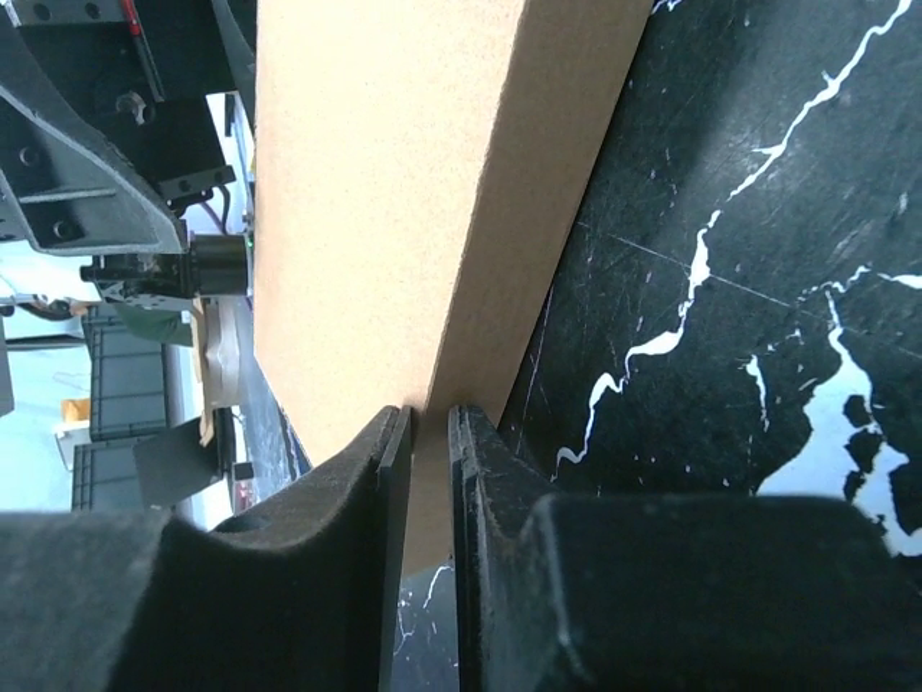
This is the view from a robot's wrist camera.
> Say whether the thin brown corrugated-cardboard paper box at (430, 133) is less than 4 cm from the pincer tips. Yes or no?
No.
